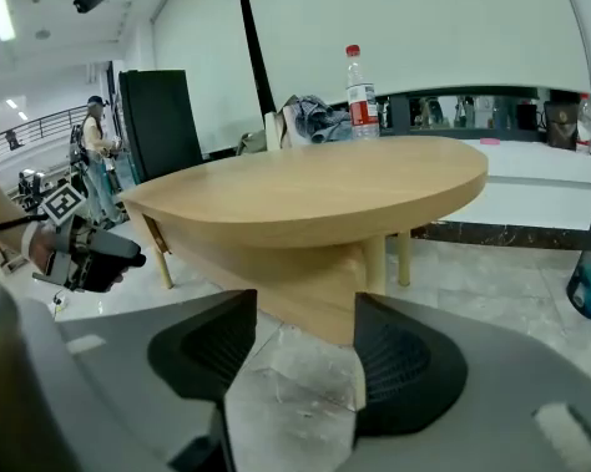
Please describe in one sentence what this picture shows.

A gripper with dark fingertips is positioned before a light wooden table with a rounded end in a bright indoor space, with another gripper at the left and a person standing in the background.

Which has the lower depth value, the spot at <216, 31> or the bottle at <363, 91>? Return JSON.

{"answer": "bottle at <363, 91>"}

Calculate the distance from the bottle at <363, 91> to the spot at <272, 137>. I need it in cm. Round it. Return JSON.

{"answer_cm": 67}

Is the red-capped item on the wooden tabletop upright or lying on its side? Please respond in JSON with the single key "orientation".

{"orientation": "upright"}

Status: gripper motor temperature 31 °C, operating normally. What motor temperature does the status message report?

31 °C

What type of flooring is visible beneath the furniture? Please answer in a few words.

Shiny, pale tiles

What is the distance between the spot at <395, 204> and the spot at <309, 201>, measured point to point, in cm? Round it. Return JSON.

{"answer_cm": 4}

